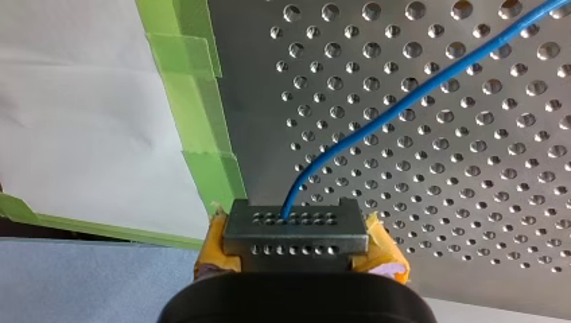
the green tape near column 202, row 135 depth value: 11.5 inches
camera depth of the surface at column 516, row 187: 9.9 inches
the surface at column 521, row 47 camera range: 7.5 inches
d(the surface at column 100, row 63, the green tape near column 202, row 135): 3.2 inches
